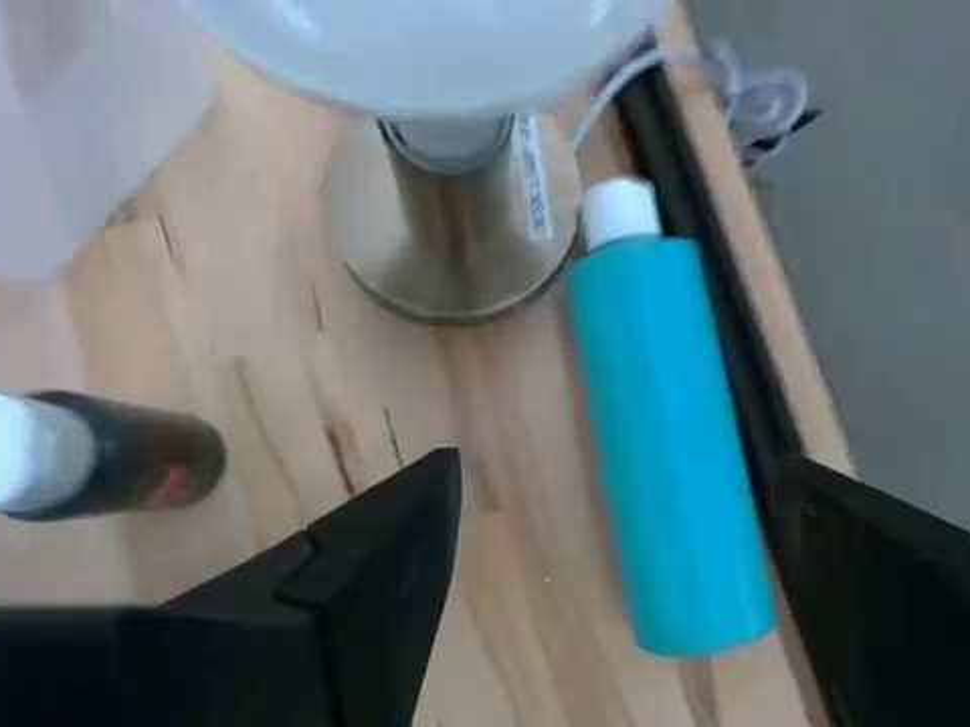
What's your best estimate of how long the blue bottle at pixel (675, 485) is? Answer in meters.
0.160m
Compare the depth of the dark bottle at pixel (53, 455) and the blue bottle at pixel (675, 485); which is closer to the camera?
the dark bottle
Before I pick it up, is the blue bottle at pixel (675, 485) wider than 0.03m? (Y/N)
Y
